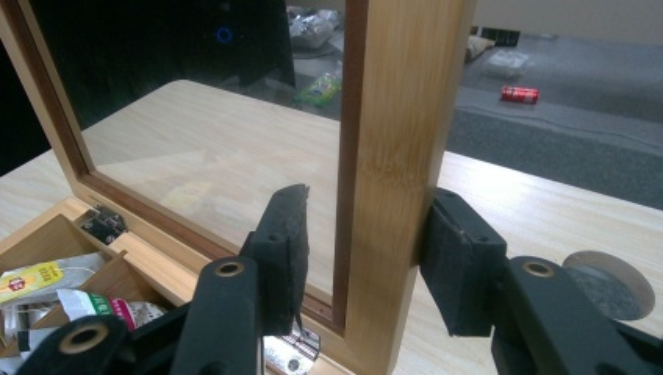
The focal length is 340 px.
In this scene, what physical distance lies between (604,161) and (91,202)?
141.2 cm

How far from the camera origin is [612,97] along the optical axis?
1.364 metres

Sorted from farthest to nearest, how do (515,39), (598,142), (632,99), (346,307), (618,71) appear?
1. (515,39)
2. (618,71)
3. (632,99)
4. (598,142)
5. (346,307)

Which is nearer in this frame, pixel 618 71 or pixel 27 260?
pixel 27 260

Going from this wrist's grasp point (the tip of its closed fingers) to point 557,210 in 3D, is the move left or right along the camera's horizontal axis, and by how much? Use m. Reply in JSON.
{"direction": "right", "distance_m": 0.168}

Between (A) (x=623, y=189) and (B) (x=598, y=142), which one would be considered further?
(B) (x=598, y=142)

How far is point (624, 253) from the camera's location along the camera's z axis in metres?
0.232

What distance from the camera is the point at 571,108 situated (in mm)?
1339

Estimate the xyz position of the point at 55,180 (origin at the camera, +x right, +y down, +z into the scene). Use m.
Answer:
(-0.291, -0.007, 0.357)

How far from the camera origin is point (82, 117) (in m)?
0.188

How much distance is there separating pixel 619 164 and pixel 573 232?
1.172 m

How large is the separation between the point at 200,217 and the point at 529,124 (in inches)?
56.19

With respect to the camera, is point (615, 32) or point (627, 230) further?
point (615, 32)

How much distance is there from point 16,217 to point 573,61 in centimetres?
200.5

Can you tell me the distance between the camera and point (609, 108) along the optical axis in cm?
131.6

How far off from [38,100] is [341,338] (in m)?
0.197

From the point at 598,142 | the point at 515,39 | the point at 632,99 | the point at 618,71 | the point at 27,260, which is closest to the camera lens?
the point at 27,260

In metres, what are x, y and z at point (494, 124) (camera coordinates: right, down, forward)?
(0.640, -0.247, 1.322)

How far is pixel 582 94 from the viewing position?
54.91 inches

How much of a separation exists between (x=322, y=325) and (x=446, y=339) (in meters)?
0.113

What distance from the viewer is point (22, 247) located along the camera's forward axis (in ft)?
0.657

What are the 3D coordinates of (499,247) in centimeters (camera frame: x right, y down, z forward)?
(3.4, 1.2, 6.9)

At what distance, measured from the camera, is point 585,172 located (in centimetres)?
110.8

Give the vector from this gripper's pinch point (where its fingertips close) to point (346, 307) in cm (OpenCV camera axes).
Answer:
(-0.4, 3.5, 0.4)

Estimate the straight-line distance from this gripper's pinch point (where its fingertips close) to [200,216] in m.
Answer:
0.092

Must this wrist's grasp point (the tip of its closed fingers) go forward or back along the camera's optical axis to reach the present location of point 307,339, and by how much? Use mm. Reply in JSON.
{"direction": "forward", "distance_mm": 24}

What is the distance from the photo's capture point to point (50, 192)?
0.344 meters
